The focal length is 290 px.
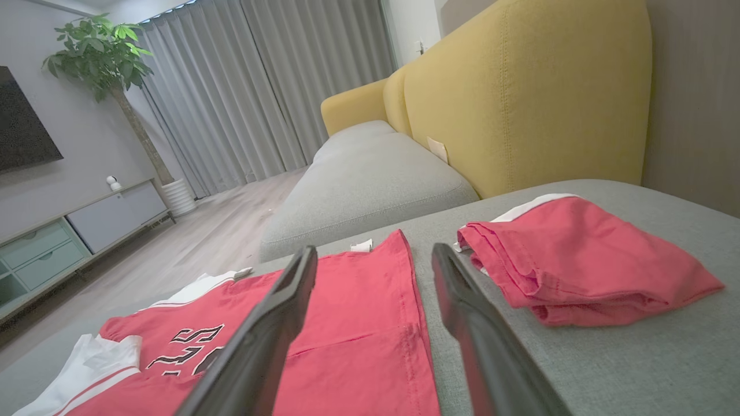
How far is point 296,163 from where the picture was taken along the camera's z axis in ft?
12.51

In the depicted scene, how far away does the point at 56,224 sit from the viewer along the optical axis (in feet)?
5.83

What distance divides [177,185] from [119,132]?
2.428ft

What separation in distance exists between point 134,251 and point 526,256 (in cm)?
302.7

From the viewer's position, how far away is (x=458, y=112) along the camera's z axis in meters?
0.71

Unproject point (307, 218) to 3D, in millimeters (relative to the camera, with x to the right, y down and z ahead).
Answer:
(-156, -32, 702)

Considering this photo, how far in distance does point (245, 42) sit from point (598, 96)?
383.2cm

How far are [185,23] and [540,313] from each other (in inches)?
173.20

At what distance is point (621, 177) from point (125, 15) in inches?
185.81

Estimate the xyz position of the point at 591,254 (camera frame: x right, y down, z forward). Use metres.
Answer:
(0.180, 0.019, 0.228)

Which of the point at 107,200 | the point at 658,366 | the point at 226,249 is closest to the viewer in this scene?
the point at 658,366

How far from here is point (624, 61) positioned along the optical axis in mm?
470

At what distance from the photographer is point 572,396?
0.17 metres

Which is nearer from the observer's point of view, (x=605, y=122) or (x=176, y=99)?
(x=605, y=122)

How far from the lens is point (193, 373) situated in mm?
264

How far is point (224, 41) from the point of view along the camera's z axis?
3211 millimetres

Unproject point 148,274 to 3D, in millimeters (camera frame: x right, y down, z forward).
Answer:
(-1391, 276, 1754)

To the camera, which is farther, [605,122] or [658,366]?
[605,122]

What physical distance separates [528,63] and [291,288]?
577 millimetres

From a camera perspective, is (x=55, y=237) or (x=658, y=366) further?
(x=55, y=237)

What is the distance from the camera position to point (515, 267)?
0.22m

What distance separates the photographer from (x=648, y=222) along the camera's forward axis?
295mm

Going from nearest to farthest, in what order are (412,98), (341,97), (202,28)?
(412,98)
(341,97)
(202,28)
